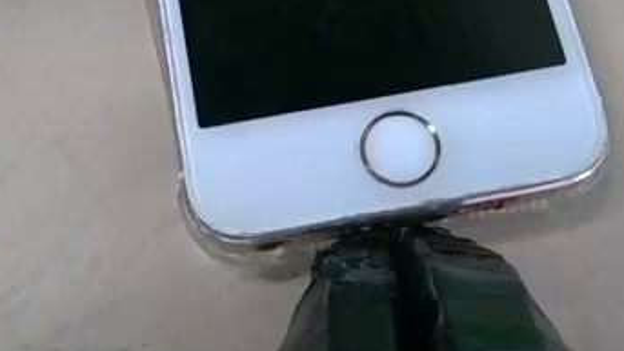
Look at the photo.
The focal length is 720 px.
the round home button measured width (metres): 0.011
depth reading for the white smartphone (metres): 0.101
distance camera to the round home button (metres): 0.098
